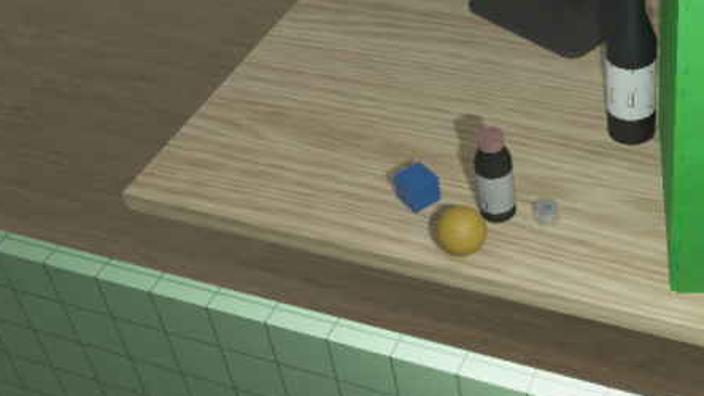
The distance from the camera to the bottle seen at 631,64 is 126 cm.
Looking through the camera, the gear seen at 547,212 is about 126 cm away.
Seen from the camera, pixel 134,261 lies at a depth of 256 cm.
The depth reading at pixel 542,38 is 152 cm.
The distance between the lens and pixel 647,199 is 127 cm.
